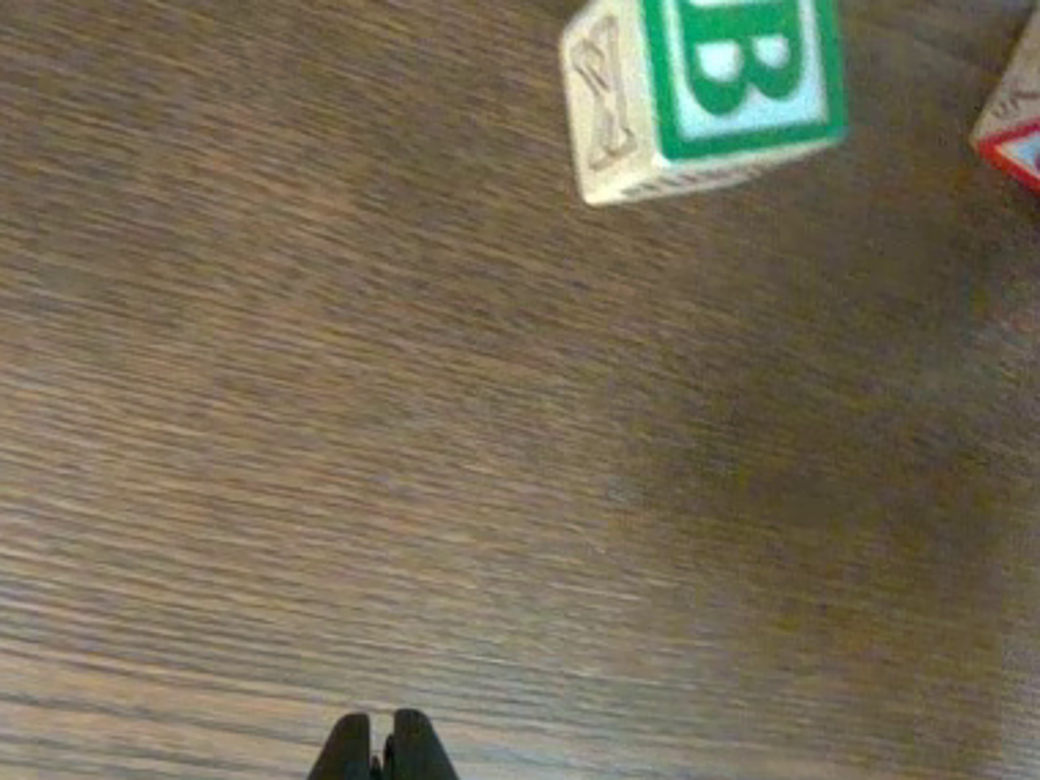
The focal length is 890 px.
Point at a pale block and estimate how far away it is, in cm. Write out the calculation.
Location: (702, 42)
Endpoints: (565, 86), (839, 53)
Size in pixels = √((839 − 565)² + (86 − 53)²) = 276 px
Real size ≈ 4.2 cm
Distance = focal length × real size / size in pixels = 890 × 4.2 / 276 = 13.5 cm
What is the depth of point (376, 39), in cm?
15.0
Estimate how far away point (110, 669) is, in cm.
15.0
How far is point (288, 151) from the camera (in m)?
0.15
